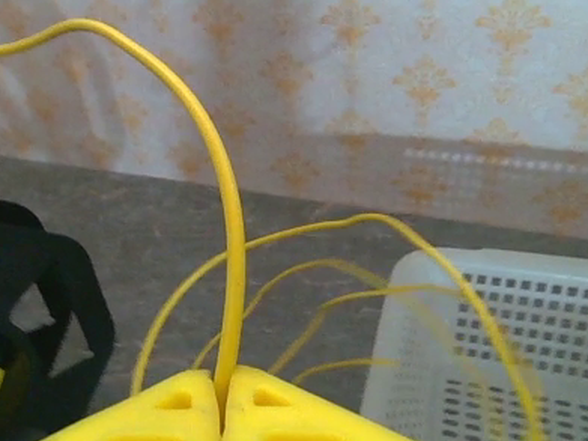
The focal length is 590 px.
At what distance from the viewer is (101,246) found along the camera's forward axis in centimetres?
67.6

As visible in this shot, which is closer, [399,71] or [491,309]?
[491,309]

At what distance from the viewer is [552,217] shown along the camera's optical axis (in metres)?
0.64

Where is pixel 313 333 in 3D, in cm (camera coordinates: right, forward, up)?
(1.7, 56.0, -10.4)

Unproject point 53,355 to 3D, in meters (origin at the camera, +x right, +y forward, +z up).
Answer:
(-0.203, 0.484, -0.115)

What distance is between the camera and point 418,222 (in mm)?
674

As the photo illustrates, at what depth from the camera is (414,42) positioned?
564mm

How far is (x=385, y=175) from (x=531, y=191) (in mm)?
147

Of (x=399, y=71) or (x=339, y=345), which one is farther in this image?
(x=399, y=71)

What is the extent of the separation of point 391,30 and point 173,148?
31.6 centimetres

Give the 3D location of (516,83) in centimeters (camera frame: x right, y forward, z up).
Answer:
(20.5, 56.2, 12.8)

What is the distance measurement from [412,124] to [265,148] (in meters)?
0.17

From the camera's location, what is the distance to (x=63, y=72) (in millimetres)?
717

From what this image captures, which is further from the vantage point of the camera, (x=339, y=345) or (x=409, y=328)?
(x=339, y=345)

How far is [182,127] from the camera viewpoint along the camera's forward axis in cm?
71.4

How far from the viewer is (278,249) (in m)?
0.65

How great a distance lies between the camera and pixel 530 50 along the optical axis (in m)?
0.54

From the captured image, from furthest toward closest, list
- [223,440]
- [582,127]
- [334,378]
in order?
[582,127]
[334,378]
[223,440]

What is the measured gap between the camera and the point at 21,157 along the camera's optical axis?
2.769 ft

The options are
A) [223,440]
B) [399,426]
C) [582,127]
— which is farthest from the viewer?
[582,127]

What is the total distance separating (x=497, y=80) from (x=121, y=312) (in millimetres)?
431

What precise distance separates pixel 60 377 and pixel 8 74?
1.617 feet

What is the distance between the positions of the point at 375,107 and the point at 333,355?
256mm
